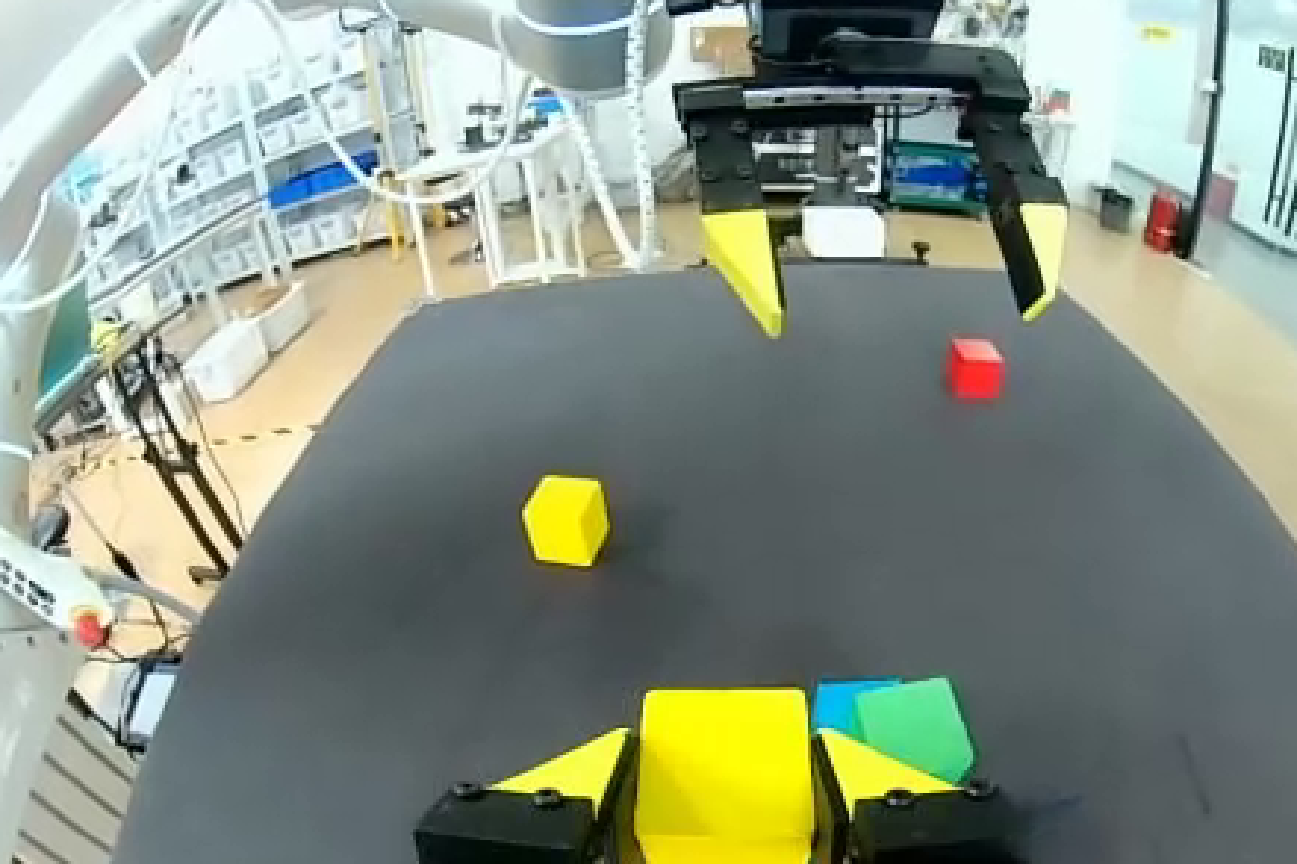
1. In the real world, how wide is the yellow cube at 567,520, in centimetres? Reply in plain English.
To grasp the yellow cube at 567,520, the gripper must open about 3.8 cm.
2. Which is nearest the camera out of the yellow cube at 567,520 and the small solid green cube at 909,723? Reply in plain English.
Looking at the yellow cube at 567,520 and the small solid green cube at 909,723, what sits nearer the lens is the small solid green cube.
3. i need the depth for the red cube at 974,370
Answer in centimetres. Reply in plain English.
From the look of it, the red cube at 974,370 is 39.1 cm from the camera.
